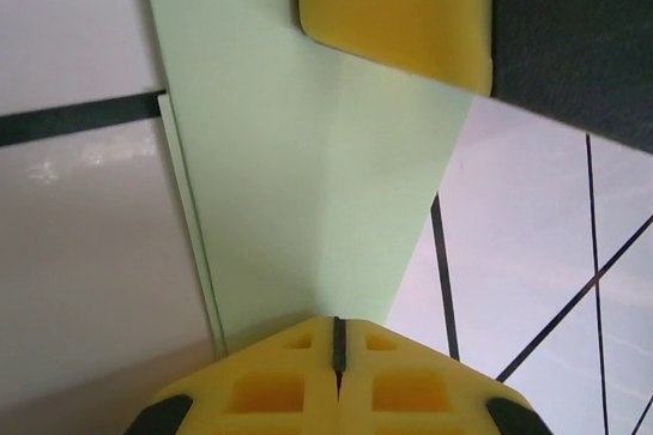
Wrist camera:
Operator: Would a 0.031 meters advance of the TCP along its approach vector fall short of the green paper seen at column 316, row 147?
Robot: No.
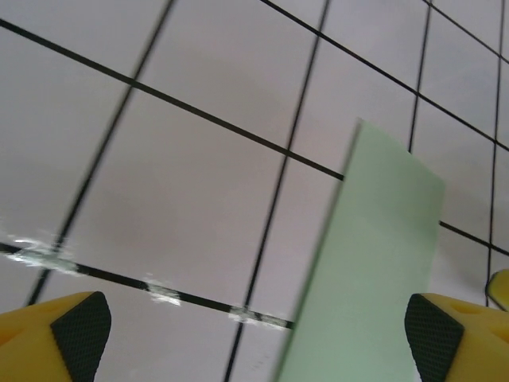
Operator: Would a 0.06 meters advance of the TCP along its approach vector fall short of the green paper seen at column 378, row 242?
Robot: Yes.
